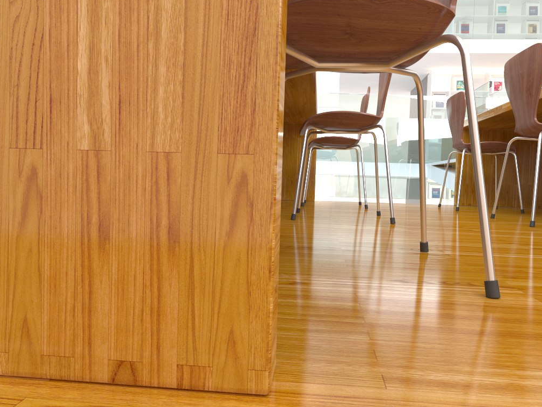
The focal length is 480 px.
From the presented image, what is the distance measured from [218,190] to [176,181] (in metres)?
0.03

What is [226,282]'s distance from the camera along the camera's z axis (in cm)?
32

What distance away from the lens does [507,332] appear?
1.56ft

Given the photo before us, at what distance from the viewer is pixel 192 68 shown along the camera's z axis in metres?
0.31

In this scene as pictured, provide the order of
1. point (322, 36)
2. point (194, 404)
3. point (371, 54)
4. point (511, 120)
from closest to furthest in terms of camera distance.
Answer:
1. point (194, 404)
2. point (322, 36)
3. point (371, 54)
4. point (511, 120)

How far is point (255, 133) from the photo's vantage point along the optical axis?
310 mm

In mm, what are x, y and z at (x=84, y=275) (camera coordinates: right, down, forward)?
(-128, 49, 325)

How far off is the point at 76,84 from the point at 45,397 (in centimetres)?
21

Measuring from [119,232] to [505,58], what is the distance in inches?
361

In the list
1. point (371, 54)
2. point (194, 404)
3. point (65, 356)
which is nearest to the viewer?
point (194, 404)

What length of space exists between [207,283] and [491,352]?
0.27 m

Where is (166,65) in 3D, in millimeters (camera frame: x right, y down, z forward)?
(-68, -90, 313)

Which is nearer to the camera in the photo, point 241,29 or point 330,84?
point 241,29

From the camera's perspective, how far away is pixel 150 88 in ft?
1.03

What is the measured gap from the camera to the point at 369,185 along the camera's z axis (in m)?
3.55

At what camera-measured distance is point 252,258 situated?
0.31 m

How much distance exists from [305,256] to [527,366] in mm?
552

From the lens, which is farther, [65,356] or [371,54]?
[371,54]

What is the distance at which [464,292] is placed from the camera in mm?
650

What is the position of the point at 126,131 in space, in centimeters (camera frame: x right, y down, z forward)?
(-10, -5, 32)

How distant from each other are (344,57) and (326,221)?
967 mm

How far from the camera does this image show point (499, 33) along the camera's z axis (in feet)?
25.9

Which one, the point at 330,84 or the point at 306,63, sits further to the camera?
the point at 330,84
